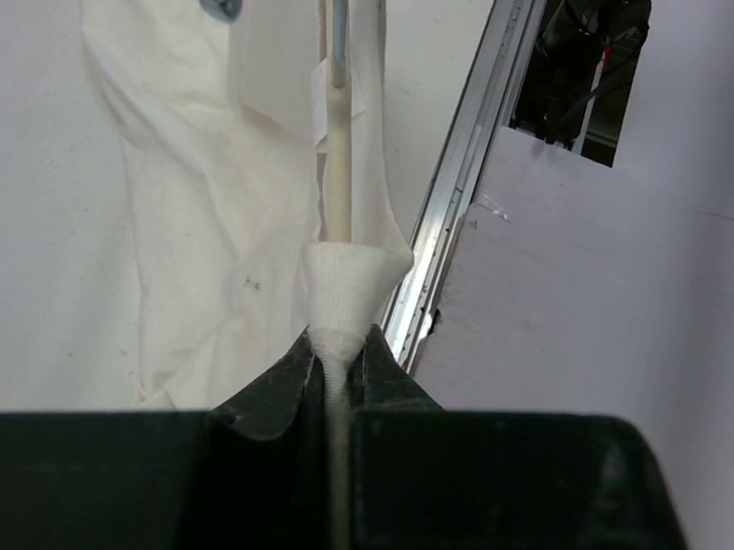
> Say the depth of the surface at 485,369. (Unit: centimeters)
43.2 centimeters.
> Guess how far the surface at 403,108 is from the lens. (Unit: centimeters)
48.6 centimeters.
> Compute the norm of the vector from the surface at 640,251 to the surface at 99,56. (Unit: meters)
0.549 meters.
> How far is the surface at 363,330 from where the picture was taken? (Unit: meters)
0.121 meters.
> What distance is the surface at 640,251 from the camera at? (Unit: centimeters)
47.1 centimeters.
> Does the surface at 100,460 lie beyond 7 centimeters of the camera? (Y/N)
N.
